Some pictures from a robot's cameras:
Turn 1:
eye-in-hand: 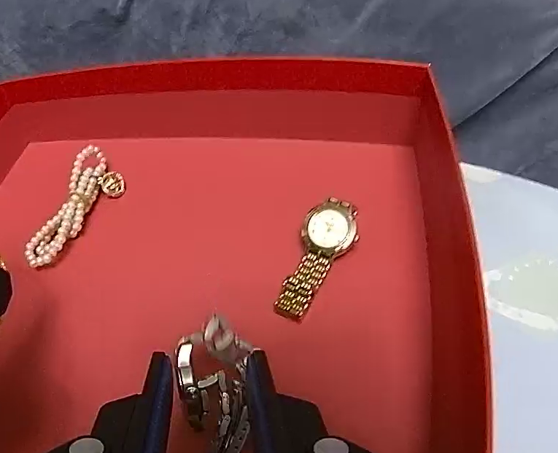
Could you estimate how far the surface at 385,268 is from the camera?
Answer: around 18.0 cm
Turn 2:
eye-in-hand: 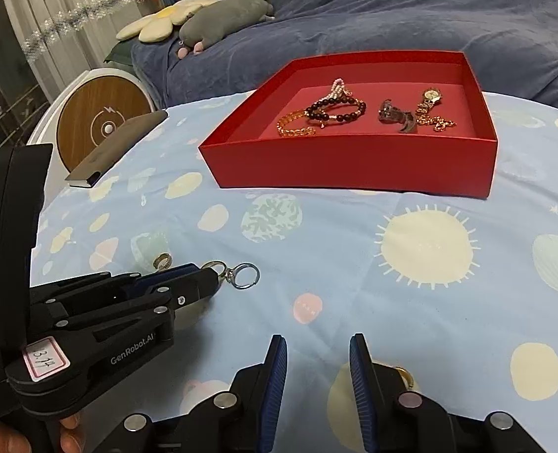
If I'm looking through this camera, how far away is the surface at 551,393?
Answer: around 8.7 cm
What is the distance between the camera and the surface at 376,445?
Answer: around 5.8 cm
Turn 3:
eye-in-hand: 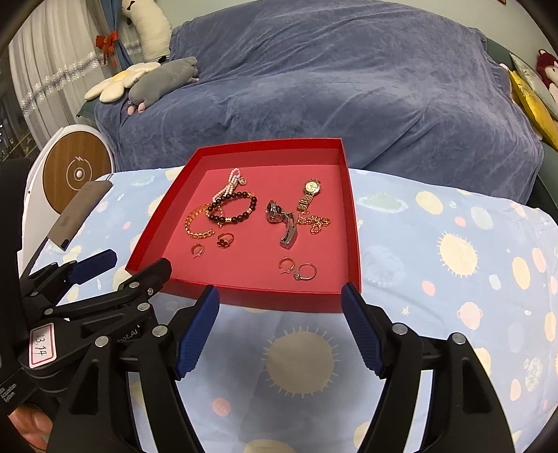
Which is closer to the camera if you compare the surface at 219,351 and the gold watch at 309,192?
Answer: the surface at 219,351
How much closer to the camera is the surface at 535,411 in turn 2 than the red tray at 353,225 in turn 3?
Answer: 11.6 cm
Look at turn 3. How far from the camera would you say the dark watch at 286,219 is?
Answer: around 26.9 cm
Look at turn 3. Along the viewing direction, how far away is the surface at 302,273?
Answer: around 22.5 cm
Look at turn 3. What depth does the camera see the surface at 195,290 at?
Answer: around 19.1 cm
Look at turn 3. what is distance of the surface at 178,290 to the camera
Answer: around 20.4 cm
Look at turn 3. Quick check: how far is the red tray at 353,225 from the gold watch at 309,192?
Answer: around 10.3 cm
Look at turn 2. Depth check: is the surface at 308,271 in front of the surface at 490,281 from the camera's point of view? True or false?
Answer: false
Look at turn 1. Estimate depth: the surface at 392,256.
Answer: around 18.4 cm
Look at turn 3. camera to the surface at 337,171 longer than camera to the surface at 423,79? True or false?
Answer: false
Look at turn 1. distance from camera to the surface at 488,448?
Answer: around 8.7 cm
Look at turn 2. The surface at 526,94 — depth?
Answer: around 50.8 cm
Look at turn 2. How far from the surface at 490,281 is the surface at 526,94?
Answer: around 69.8 cm
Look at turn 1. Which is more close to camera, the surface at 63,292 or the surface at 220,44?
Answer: the surface at 63,292
